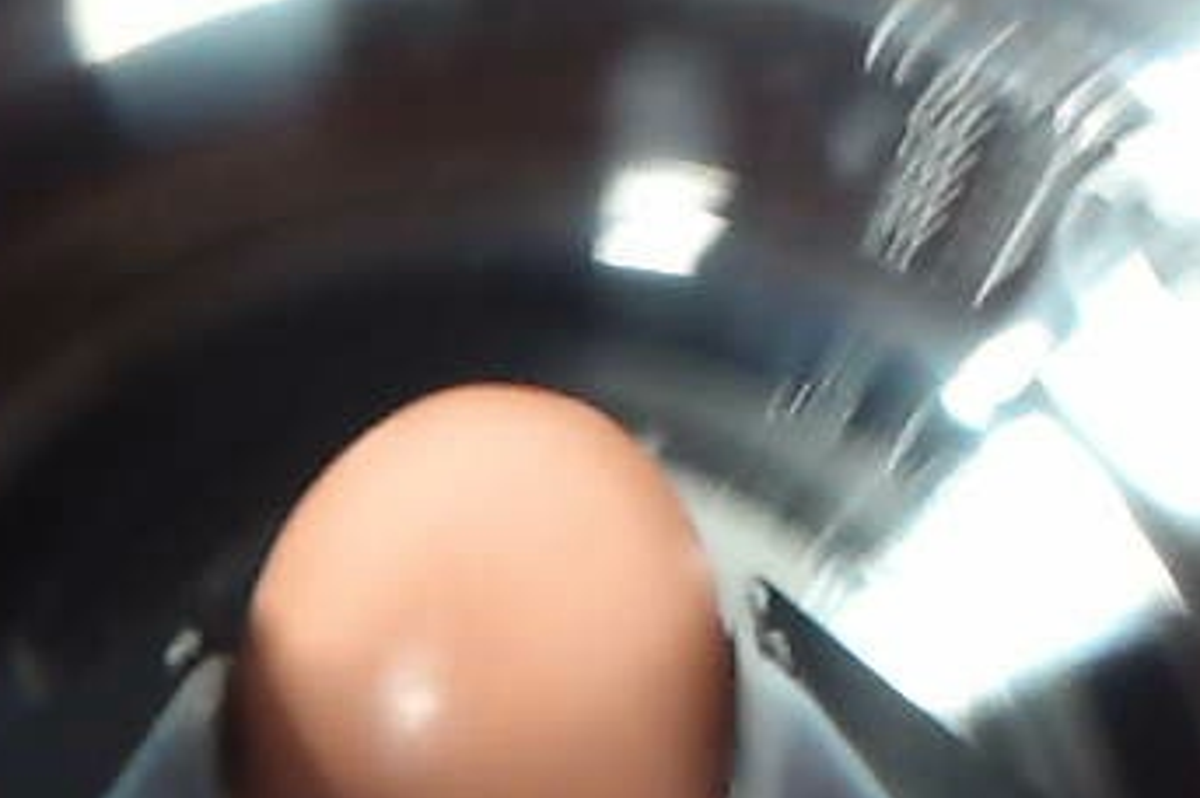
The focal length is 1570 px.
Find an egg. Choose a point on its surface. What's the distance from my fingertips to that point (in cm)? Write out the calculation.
Where the fingertips would meet: at (481, 628), depth ≈ 13.4 cm
Egg: at (481, 687), depth ≈ 10.8 cm
Ahead = object depth − fingertip depth = 10.8 − 13.4 = -2.6 cm
Right of the fingertips ≈ 0.0 cm
Down from the fingertips ≈ -0.1 cm
Distance = √(ahead² + right² + down²) = √((-2.6)² + 0.0² + (-0.1)²) = 2.6 cm
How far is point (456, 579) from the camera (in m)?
0.112
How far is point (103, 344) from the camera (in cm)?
21.9
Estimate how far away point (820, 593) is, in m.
0.228
